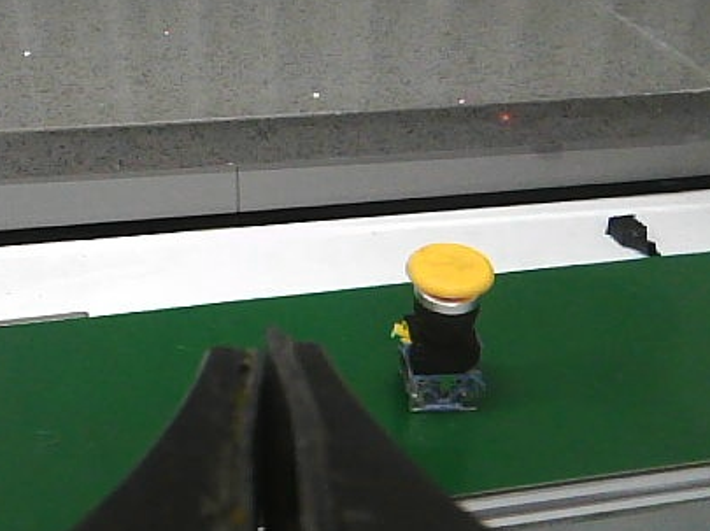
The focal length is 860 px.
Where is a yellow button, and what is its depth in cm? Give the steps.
Location: (446, 270)
Endpoints: (407, 271), (493, 271)
Size in pixels = 493 - 407 = 86 px
Actual size ~ 3.7 cm
Depth = focal length * actual size / size in pixels = 860 * 3.7 / 86 = 37.0 cm
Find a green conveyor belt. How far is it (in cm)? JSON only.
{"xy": [640, 365], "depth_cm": 43.0}
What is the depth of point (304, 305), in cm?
47.7
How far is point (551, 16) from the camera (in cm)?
80.5
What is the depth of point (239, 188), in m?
0.664
